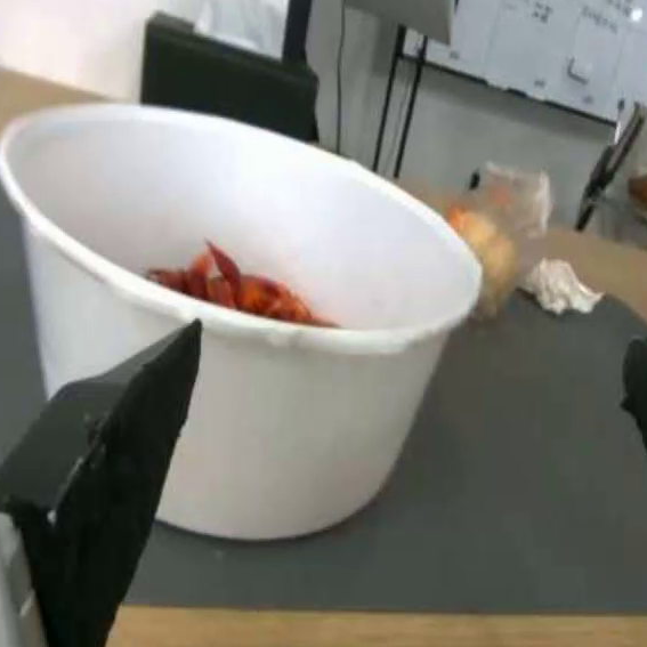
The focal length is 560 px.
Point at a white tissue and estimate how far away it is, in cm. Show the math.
Pixel: (552, 282)
Edges: (544, 309), (576, 275)
Apparent size = √((576 - 544)² + (309 - 275)²) = 47 px
Actual size ≈ 4.6 cm
Distance = focal length · actual size / apparent size = 560 · 4.6 / 47 = 54.8 cm
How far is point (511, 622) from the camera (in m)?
0.264
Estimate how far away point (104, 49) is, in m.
0.694
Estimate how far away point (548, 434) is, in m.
0.393
